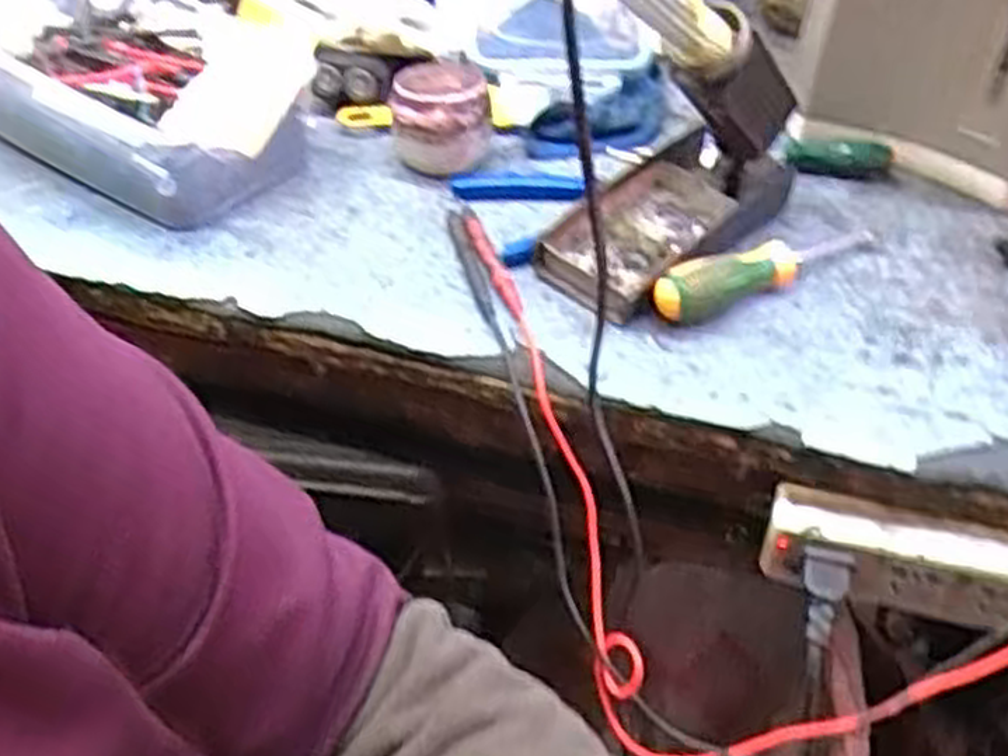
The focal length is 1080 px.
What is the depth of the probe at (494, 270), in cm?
60.3
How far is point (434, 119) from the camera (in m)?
0.645
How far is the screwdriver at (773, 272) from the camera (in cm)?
60.2
